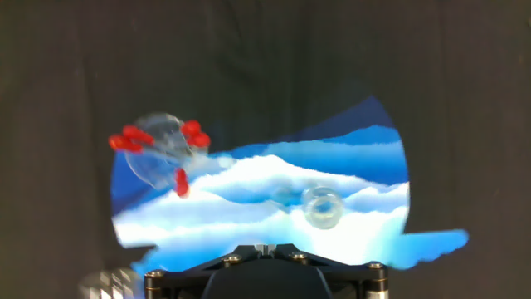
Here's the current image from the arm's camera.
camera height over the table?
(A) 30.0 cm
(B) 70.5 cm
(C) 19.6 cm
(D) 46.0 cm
(D) 46.0 cm
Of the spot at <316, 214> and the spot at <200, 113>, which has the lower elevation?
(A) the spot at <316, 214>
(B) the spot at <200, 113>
(B) the spot at <200, 113>
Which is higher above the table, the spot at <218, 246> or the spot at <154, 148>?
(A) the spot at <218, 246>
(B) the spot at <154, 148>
(B) the spot at <154, 148>
